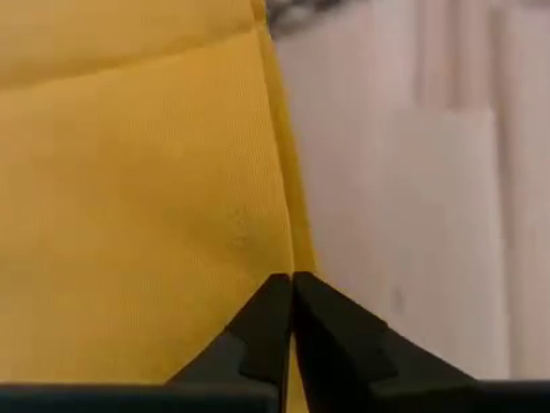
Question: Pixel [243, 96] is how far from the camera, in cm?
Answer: 13.8 cm

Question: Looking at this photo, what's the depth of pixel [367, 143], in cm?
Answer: 15.2 cm

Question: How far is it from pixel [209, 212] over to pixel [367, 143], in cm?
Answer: 5.9 cm

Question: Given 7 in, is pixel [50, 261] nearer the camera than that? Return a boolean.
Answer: true

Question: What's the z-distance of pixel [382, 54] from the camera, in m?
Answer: 0.154 m

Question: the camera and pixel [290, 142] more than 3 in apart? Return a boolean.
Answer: true

